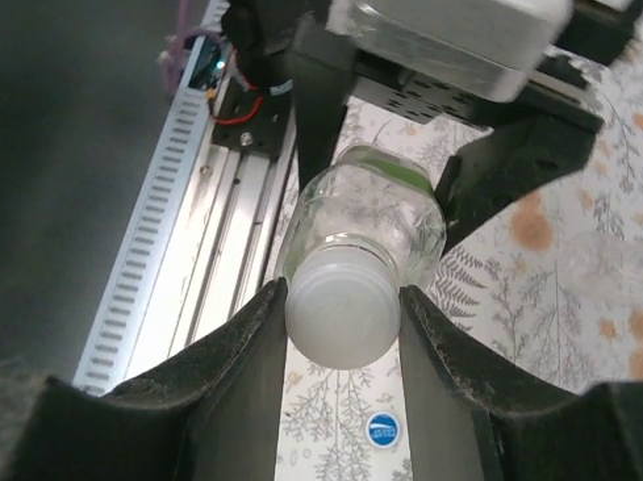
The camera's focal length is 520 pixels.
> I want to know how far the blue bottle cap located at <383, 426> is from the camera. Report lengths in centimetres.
43.1 cm
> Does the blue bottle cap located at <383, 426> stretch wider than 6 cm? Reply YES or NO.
NO
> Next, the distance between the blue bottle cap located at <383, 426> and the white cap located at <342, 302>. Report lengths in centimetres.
32.7 cm
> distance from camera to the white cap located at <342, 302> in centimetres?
13.9 cm
